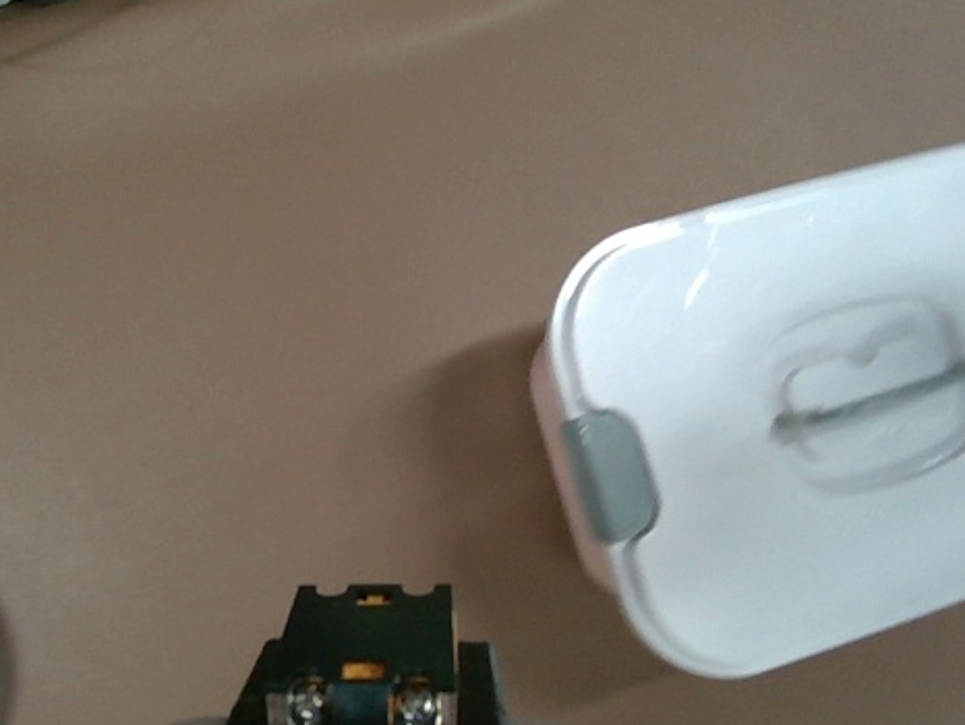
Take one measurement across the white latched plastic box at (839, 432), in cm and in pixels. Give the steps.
True span ≈ 23.6 cm
Opposite edges: (777, 192), (890, 625)
Span in pixels = √((890 - 777)² + (625 - 192)²) = 448 px
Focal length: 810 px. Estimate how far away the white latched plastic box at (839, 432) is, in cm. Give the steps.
Distance from the camera = focal length · true span / span in pixels = 810 · 23.6 / 448 = 42.7 cm
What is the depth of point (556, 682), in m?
0.54
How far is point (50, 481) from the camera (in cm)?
50.8
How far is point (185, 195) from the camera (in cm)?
53.6
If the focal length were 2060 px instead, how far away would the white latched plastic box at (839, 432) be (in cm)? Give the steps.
Distance from the camera = focal length · true span / span in pixels = 2060 · 23.6 / 448 = 108.5 cm
